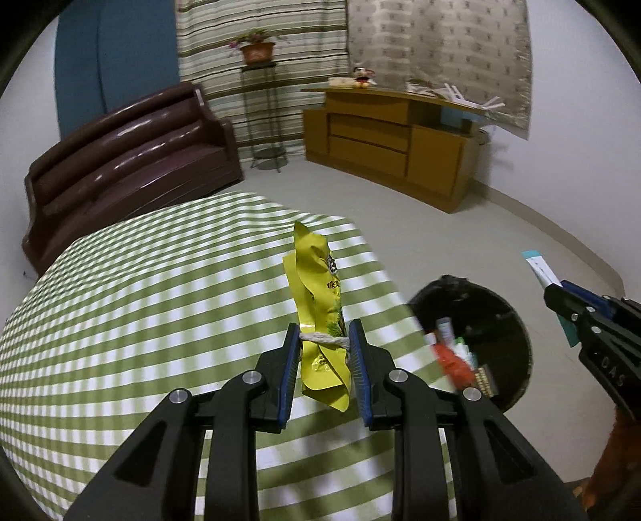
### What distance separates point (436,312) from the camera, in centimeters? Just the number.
36.8

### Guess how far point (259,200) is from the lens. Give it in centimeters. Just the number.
37.8

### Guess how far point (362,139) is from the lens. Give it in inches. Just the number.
59.8

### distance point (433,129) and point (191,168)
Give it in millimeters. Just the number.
1593

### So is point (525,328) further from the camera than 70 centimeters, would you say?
No

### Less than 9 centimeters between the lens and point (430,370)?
No

